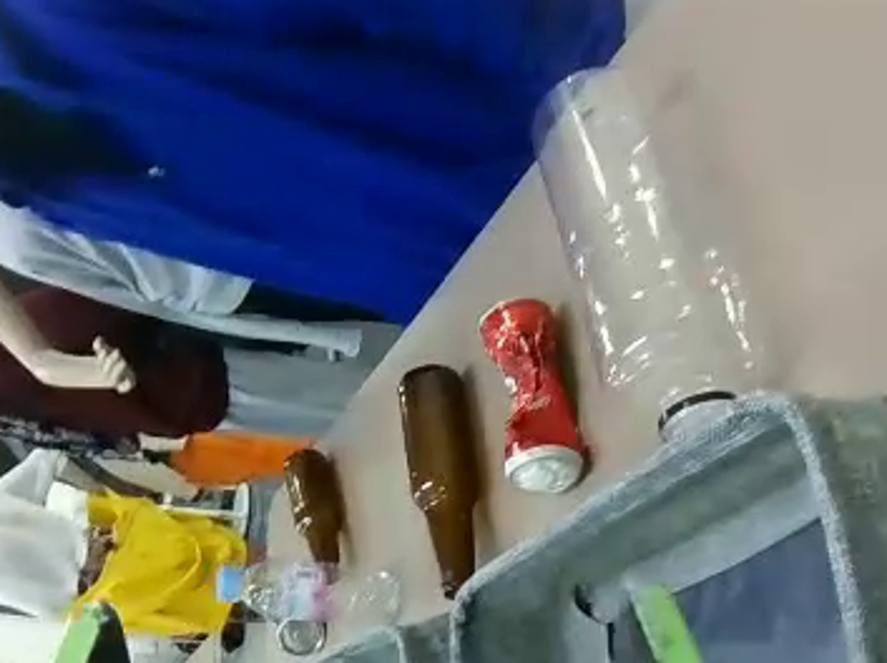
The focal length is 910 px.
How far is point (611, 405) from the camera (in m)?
0.550
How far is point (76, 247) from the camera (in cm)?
124.4
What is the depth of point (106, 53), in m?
0.740
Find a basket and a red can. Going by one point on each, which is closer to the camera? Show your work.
Basket: at (827, 516), depth ≈ 26.9 cm
Red can: at (533, 395), depth ≈ 57.8 cm
Depths: 26.9 < 57.8
Closer: basket
